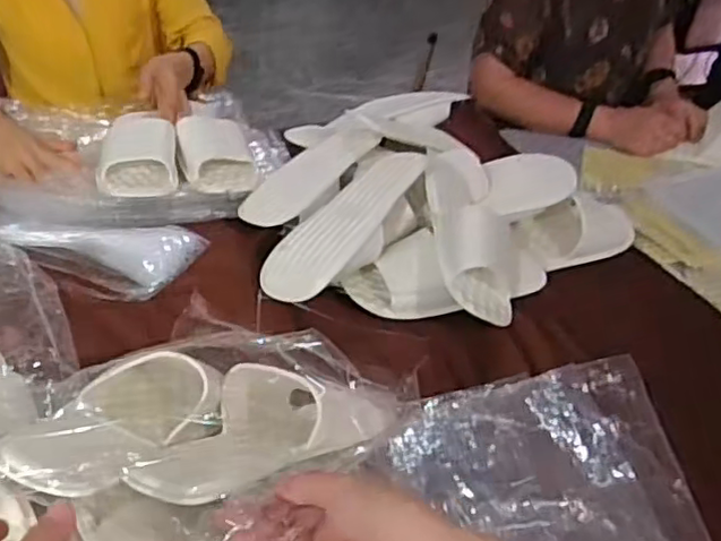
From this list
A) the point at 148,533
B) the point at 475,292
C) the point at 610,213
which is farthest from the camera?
the point at 610,213

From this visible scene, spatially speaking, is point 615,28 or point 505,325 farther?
point 615,28

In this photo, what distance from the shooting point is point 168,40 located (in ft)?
4.33

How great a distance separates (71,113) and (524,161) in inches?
26.34

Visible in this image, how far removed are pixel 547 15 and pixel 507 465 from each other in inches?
48.02

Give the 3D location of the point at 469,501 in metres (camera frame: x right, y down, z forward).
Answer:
(0.088, 0.194, 0.586)

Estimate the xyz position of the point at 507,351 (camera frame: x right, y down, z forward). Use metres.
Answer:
(0.151, 0.092, 0.797)

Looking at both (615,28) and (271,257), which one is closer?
(271,257)

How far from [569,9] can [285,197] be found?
931 millimetres

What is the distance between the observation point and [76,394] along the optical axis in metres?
0.52

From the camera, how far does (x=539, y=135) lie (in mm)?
1621

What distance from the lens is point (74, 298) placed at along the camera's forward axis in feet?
2.41

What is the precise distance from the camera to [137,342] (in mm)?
719

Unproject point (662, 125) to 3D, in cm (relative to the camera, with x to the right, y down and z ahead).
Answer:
(56.7, -26.6, 160.2)

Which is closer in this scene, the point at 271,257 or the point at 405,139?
the point at 271,257

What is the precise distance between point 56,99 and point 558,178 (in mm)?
874

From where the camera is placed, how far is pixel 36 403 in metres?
0.49

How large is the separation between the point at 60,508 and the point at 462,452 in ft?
1.22

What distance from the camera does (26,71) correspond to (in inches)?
48.81

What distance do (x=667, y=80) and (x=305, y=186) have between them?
120.3 cm

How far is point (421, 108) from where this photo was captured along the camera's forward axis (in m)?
1.23

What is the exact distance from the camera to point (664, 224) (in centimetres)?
128.0

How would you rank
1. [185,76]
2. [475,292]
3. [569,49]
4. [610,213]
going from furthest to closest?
[569,49]
[185,76]
[610,213]
[475,292]
